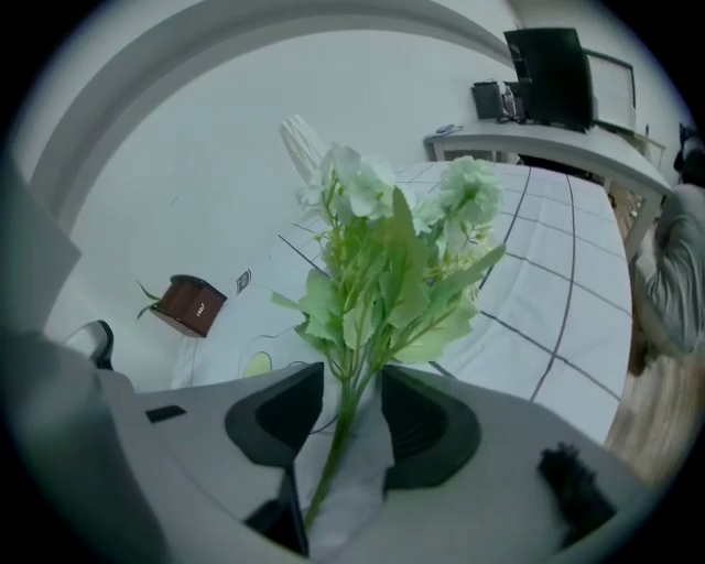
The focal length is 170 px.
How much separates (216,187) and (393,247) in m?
0.56

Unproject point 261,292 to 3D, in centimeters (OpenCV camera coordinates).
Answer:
(-15.7, 1.9, 25.9)

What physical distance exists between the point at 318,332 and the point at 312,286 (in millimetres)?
31

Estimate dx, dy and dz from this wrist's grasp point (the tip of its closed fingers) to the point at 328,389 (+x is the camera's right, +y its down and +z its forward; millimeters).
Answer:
(-13, 31, 8)

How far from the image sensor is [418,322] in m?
0.11

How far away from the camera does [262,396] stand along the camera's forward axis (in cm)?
5.6

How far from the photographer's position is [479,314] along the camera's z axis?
0.322ft

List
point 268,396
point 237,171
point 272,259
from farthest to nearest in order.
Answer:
point 237,171 → point 272,259 → point 268,396

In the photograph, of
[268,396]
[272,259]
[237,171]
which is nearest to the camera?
[268,396]

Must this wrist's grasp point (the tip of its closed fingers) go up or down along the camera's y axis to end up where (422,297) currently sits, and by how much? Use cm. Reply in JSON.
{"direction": "up", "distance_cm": 4.3}

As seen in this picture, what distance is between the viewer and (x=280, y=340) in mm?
166

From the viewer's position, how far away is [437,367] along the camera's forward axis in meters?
0.10

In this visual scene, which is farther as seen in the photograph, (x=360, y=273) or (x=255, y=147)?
(x=255, y=147)

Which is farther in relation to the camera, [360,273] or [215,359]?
[215,359]

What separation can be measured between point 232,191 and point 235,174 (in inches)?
1.95

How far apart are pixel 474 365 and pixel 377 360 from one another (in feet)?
0.21

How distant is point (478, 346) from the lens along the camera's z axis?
3.42 inches

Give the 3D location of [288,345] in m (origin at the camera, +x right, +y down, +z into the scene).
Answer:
(-0.068, 0.066, 0.157)

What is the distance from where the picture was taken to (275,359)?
15.1 cm

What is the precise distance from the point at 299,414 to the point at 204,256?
1.936 ft

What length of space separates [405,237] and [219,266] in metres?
0.60

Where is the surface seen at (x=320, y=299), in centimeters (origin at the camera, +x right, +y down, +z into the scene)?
(-2.3, 1.2, 11.2)

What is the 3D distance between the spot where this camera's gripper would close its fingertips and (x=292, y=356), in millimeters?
67

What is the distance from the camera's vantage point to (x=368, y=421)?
0.307ft

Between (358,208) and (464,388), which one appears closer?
(464,388)

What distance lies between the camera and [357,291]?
0.11 meters

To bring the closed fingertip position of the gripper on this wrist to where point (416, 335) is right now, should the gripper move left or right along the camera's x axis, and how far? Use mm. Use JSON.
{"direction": "right", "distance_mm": 50}
